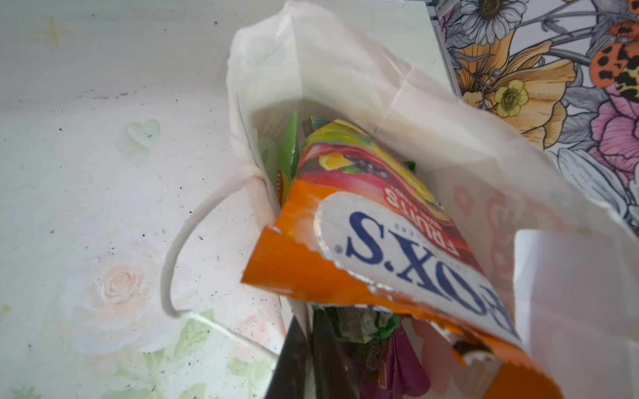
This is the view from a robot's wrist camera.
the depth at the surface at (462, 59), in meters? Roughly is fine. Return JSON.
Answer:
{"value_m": 0.54}
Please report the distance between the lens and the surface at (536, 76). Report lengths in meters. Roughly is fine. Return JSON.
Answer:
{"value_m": 0.44}
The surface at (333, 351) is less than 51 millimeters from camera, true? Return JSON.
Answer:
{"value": false}
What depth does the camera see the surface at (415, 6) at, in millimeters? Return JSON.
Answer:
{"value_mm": 473}
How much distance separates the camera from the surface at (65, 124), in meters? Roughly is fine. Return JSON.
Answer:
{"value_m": 0.26}
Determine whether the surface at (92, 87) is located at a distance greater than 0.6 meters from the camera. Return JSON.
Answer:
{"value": false}
